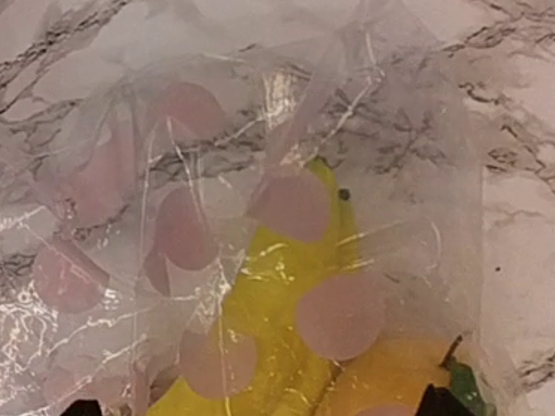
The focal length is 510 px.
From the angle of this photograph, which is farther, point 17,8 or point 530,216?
point 17,8

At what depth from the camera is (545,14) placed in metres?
0.227

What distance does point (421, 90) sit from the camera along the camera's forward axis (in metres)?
0.230

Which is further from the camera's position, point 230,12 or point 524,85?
point 230,12

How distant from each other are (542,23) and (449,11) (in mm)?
50

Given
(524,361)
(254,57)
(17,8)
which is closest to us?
(524,361)

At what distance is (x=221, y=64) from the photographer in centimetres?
24.3

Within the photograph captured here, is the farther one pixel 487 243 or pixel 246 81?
pixel 246 81

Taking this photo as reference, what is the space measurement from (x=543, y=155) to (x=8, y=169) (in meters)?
0.272

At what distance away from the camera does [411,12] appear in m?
0.235

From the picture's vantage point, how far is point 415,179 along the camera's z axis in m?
0.226

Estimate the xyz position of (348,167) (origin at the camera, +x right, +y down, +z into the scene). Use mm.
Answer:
(32, -18, 230)

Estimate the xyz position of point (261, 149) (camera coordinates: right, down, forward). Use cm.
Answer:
(-0.7, -2.7, 23.5)

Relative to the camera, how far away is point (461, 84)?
228 mm

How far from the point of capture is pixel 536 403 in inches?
8.14

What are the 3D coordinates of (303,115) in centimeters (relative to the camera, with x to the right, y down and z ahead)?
(1.2, -4.3, 23.5)

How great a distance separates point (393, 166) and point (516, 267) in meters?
0.074

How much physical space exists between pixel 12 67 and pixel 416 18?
0.222 meters

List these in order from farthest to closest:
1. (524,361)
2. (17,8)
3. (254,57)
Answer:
(17,8) → (254,57) → (524,361)

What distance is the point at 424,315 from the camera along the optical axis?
0.218m

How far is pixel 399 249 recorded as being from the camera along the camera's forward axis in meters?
0.223

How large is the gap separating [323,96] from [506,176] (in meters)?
0.094

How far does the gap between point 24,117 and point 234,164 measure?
4.81 inches
